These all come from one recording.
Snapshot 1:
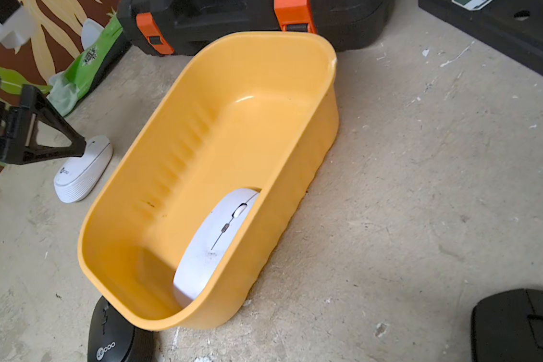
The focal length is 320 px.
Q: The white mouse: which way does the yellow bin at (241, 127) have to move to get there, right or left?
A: left
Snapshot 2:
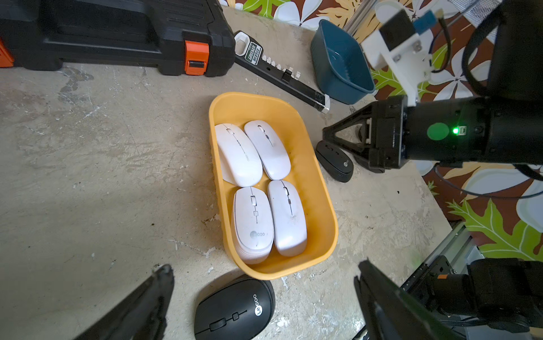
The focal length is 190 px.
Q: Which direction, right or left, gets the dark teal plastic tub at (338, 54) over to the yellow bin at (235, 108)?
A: left
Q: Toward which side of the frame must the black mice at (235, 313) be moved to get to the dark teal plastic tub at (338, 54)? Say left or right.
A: right
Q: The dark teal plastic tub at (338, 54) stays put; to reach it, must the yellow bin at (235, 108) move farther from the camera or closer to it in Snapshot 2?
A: farther
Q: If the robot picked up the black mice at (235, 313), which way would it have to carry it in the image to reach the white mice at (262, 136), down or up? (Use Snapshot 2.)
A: up
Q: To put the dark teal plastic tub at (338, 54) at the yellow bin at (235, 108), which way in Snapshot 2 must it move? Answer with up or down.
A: down
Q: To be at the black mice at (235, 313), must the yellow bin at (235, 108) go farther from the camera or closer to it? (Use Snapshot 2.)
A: closer
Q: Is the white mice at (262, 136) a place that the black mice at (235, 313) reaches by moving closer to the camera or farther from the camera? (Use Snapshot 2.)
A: farther
